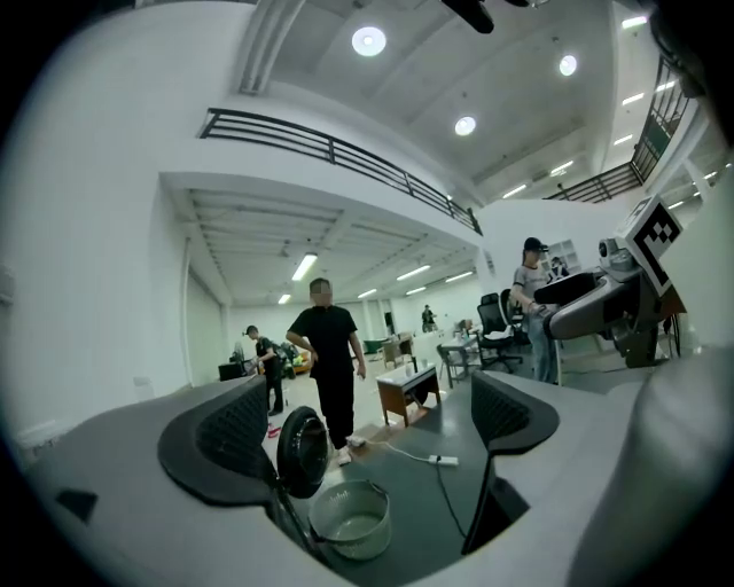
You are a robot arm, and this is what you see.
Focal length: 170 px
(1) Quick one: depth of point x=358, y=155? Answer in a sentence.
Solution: From the lens, point x=358, y=155 is about 87.4 inches away.
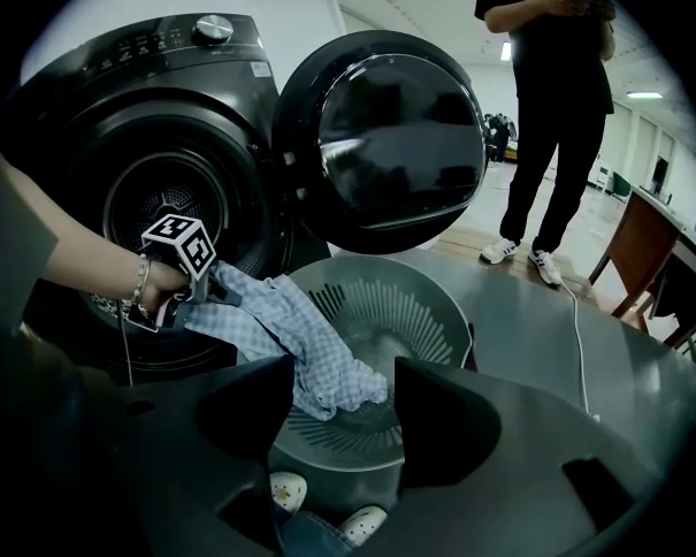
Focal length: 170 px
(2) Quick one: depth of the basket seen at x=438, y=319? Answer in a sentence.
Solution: From the lens, the basket seen at x=438, y=319 is about 10.7 inches away.
